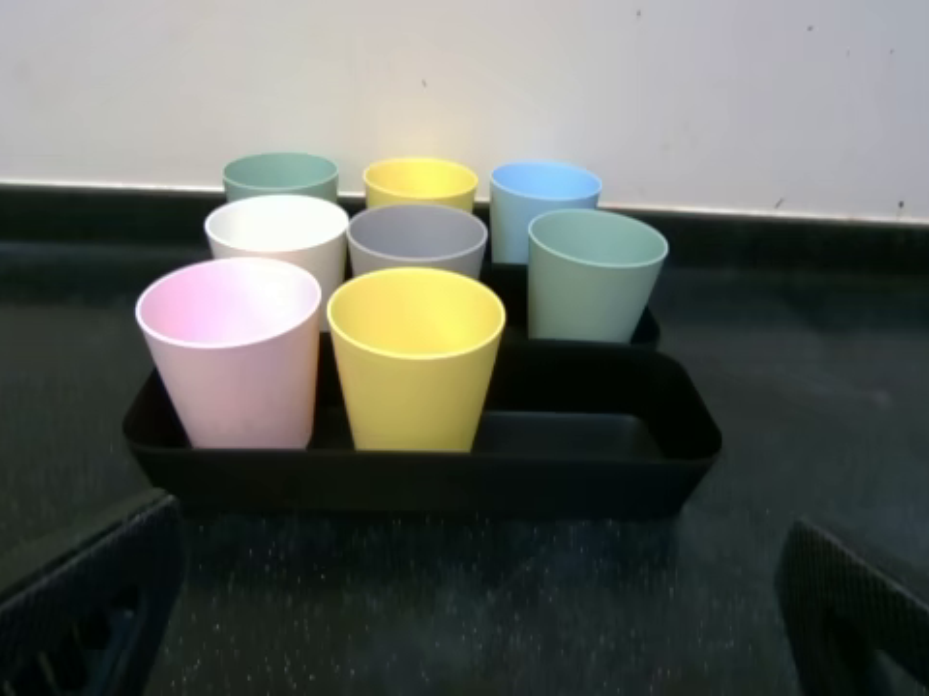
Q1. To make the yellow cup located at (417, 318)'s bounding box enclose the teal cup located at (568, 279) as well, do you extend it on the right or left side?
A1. Right.

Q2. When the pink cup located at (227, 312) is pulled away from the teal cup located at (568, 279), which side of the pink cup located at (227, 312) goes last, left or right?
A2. Right.

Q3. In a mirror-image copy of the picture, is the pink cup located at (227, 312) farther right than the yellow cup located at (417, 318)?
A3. Yes.

